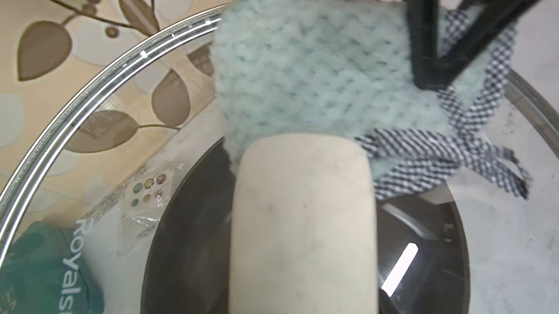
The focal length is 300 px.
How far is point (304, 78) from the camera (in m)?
0.125
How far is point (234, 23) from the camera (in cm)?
13.5
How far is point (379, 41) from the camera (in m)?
0.124
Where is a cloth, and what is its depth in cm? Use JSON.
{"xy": [311, 47], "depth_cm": 12.5}
